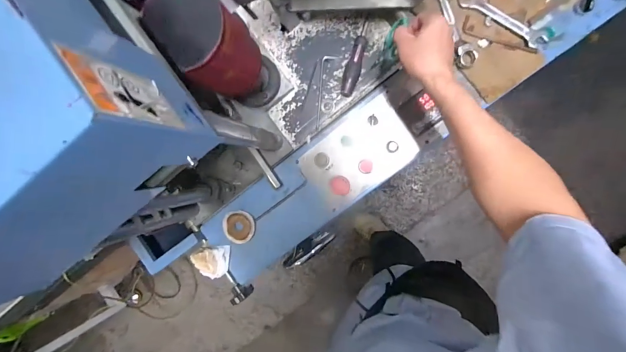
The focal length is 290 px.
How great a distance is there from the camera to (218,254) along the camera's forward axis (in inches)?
25.45

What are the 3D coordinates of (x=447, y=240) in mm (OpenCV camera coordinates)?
(576, 275, 1254)

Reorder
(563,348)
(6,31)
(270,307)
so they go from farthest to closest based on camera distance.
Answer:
(270,307)
(6,31)
(563,348)

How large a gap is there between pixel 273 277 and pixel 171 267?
0.533m

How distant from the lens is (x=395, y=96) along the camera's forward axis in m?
0.606

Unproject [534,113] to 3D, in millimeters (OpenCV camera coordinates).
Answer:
(926, -262, 1223)

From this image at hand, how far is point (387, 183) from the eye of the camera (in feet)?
4.222

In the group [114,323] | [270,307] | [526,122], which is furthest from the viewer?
[114,323]

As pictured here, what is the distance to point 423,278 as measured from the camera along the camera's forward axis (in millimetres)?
554

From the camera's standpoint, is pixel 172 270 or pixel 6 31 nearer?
pixel 6 31

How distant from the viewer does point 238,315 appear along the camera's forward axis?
5.014 feet

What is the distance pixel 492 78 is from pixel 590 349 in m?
0.534

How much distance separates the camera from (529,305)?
235mm

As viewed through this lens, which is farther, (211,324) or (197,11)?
(211,324)

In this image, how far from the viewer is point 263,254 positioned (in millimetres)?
665

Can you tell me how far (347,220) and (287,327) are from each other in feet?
2.172

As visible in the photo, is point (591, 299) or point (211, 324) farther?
point (211, 324)

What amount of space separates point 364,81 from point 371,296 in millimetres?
424

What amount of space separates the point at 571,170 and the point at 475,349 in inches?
51.58

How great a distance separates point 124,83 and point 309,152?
1.455ft

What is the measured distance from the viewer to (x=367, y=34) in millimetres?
592

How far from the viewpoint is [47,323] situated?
1334 millimetres

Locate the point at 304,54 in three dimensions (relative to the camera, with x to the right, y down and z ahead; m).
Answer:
(-0.017, -0.254, 0.615)
